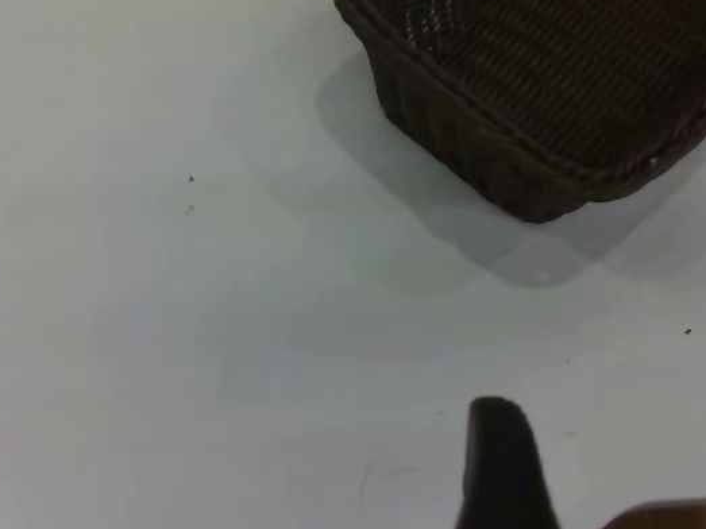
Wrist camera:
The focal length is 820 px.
| pixel (406, 126) depth value (millimetres) | 503 |
| pixel (361, 416) to pixel (438, 316) dist (millimetres) | 73 |
| farther one between pixel (57, 103) and pixel (498, 377) | pixel (57, 103) |
